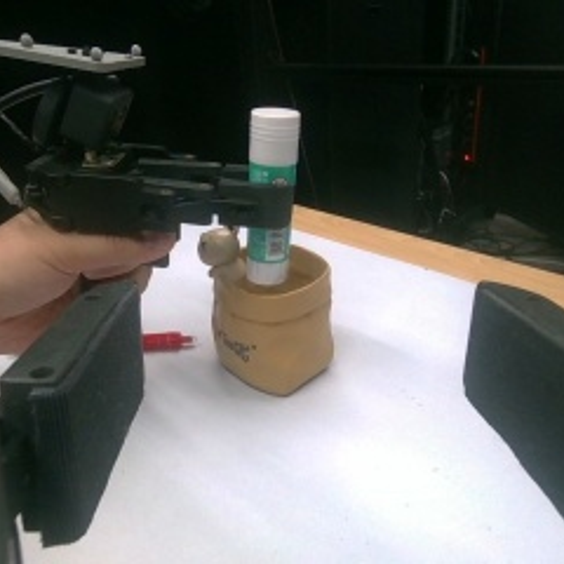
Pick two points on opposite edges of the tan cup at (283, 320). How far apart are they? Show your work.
Physical size: about 7.8 cm
Opposite edges: (212, 323), (329, 319)
Size in pixels = sqrt((329 - 212)^2 + (323 - 319)^2) = 117 px
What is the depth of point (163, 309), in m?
0.447
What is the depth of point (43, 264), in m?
0.257
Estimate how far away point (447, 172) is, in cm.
193.8
